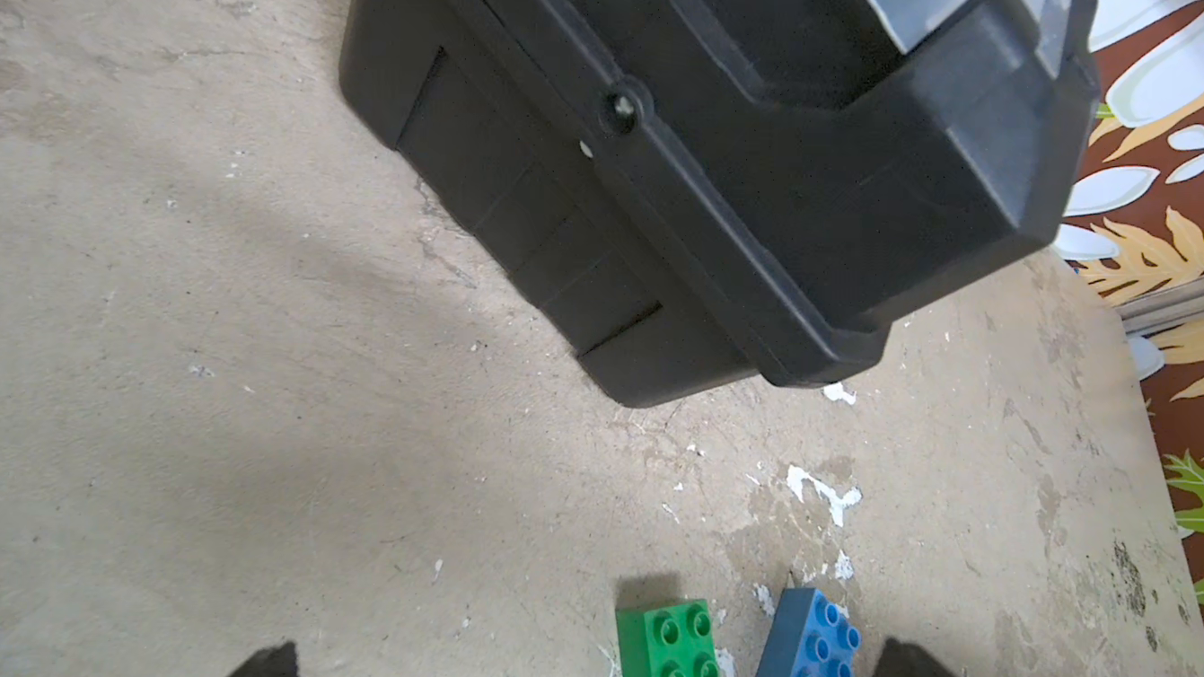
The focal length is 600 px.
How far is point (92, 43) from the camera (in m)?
0.196
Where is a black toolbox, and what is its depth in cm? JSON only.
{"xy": [730, 180], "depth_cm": 16.3}
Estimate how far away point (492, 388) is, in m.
0.238
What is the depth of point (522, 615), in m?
0.216
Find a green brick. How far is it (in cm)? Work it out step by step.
Position in the image: (670, 673)
Opposite edges: (621, 663), (714, 650)
Apparent size = √((714 − 621)² + (663 − 650)²) = 94 px
True size ≈ 3.6 cm
Distance from the camera = focal length × true size ÷ apparent size = 600 × 3.6 ÷ 94 = 23.0 cm
